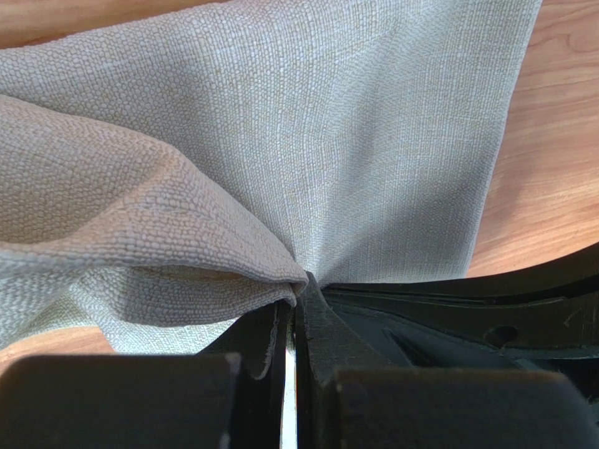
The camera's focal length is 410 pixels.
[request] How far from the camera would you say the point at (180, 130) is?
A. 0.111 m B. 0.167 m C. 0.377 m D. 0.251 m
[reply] A.
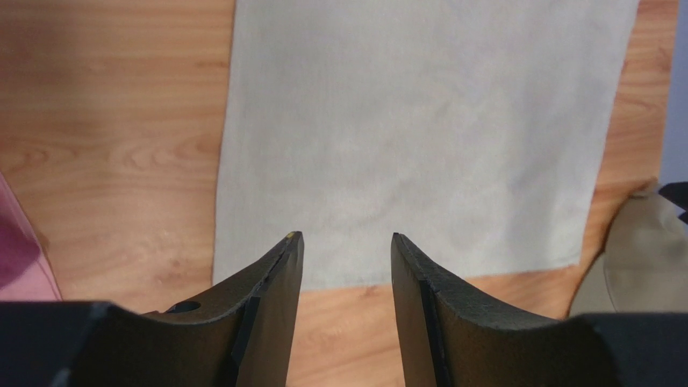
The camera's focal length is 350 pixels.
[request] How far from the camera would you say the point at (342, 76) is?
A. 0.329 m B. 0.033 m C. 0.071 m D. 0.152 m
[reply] A.
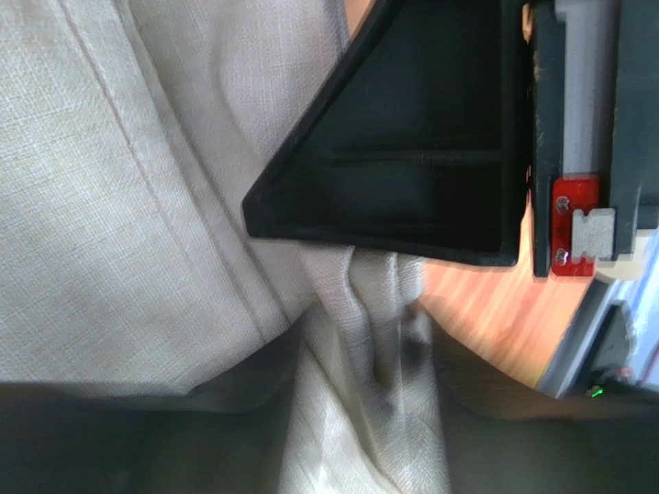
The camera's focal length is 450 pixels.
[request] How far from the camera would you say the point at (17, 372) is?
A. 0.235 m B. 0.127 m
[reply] B.
